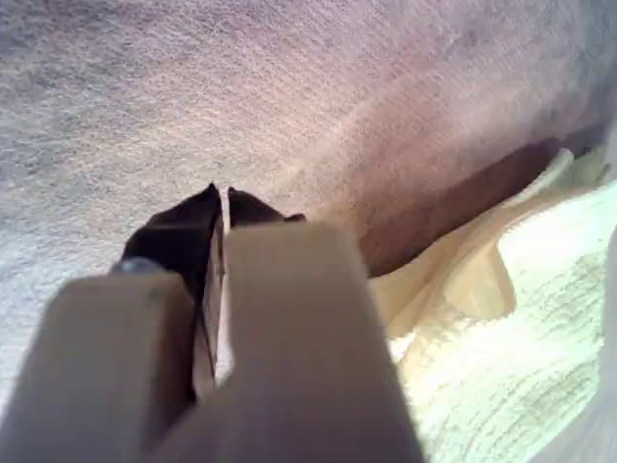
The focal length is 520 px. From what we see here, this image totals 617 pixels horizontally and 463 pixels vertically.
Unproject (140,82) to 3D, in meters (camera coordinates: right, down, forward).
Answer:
(-0.027, -0.024, 0.082)

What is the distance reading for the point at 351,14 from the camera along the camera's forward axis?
10.4 cm

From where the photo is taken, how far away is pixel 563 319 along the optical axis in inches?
8.59

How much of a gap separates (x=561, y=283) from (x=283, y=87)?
0.16 m

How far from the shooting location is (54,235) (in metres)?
0.08

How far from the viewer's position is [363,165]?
0.405 feet

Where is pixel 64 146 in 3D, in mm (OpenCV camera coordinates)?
(-38, -13, 78)

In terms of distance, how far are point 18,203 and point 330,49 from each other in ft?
0.21

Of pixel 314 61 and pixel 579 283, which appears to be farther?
pixel 579 283

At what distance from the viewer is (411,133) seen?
13.1 centimetres

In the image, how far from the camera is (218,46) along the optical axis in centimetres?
8.8

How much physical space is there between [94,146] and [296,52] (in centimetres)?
4.2

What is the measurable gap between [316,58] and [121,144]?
0.04 meters

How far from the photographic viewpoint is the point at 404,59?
119 mm

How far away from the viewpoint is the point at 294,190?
11.2cm

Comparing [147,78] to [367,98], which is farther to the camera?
[367,98]

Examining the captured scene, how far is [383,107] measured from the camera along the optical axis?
0.12 metres

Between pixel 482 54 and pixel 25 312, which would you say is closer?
pixel 25 312

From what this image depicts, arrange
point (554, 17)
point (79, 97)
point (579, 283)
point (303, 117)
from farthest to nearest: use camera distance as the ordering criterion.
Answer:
1. point (579, 283)
2. point (554, 17)
3. point (303, 117)
4. point (79, 97)

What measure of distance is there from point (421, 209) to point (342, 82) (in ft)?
0.17

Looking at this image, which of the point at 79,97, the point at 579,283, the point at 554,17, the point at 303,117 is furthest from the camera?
the point at 579,283

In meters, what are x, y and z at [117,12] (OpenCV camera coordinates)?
(-0.028, -0.033, 0.076)

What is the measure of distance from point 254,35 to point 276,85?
0.01 metres
